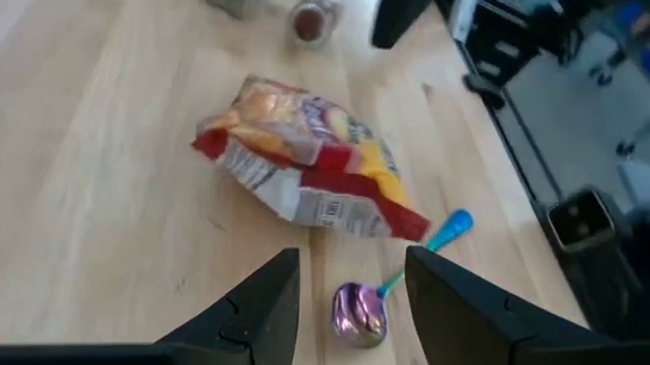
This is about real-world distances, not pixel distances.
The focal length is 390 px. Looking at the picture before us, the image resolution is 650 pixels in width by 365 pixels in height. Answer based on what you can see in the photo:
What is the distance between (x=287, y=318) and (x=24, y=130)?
7.46 inches

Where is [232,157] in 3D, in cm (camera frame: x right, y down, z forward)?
(-4.3, -1.1, 17.7)

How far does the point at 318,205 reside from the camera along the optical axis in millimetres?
191

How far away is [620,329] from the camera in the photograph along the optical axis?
0.298 meters

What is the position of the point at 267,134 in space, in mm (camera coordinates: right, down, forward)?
(-26, -21, 172)

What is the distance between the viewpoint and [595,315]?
0.303 meters

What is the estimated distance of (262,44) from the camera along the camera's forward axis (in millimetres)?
327

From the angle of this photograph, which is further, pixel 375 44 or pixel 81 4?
pixel 81 4

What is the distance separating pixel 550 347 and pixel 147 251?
0.575 feet

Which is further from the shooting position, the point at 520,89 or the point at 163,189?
the point at 520,89

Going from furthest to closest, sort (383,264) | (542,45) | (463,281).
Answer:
(542,45)
(383,264)
(463,281)

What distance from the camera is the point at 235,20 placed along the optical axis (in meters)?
0.331

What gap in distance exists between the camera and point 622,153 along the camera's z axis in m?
3.037

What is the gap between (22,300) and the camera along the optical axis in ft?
0.489

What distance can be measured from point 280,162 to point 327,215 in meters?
0.040

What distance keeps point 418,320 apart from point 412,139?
10.31 inches

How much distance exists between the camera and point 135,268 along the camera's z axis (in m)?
0.176

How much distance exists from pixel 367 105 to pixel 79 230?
0.243m

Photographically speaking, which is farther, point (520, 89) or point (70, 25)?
point (520, 89)

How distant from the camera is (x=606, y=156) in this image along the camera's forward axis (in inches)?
112.74

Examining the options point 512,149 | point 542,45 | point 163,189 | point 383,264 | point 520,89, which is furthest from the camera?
point 520,89

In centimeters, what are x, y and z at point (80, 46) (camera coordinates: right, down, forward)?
(-15.5, -8.6, 23.9)

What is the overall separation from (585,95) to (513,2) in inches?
137.25
